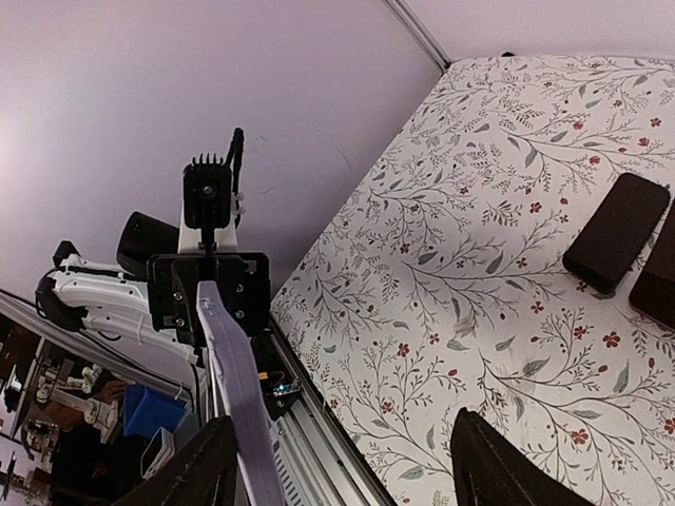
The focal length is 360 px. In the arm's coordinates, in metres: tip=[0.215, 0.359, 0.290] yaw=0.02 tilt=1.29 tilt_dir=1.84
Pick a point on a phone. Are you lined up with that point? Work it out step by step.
Phone: pixel (601, 255)
Going straight down, the gripper lands at: (550, 466)
Offset right in the image ≈ 0.123 m
Offset up in the image ≈ 0.179 m
Image right, in the arm's axes = (cos(yaw), sin(yaw)) = (cos(0.02), sin(0.02)) = (1.000, 0.020)
Image up, in the arm's axes = (-sin(yaw), cos(yaw)) = (-0.020, 1.000)
Move = offset right × image right + offset up × image up = 0.123 × (1.000, 0.020) + 0.179 × (-0.020, 1.000) = (0.119, 0.181) m
Target = tip + move = (0.215, 0.359) + (0.119, 0.181) = (0.334, 0.540) m
Distance to move = √(0.119² + 0.181²) = 0.217 m
Lined up (within 0.02 m)? 0.217 ≥ 0.02, so no
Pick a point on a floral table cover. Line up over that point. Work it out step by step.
Floral table cover: pixel (432, 303)
Going straight down, the gripper lands at: (550, 466)
Offset right in the image ≈ -0.088 m
Offset up in the image ≈ 0.235 m
Image right, in the arm's axes = (cos(yaw), sin(yaw)) = (cos(0.02), sin(0.02)) = (1.000, 0.020)
Image up, in the arm's axes = (-sin(yaw), cos(yaw)) = (-0.020, 1.000)
Move = offset right × image right + offset up × image up = -0.088 × (1.000, 0.020) + 0.235 × (-0.020, 1.000) = (-0.093, 0.233) m
Target = tip + move = (0.215, 0.359) + (-0.093, 0.233) = (0.122, 0.592) m
Distance to move = √((-0.093)² + 0.233²) = 0.251 m
Lined up already (within 0.02 m)? 0.251 ≥ 0.02, so no
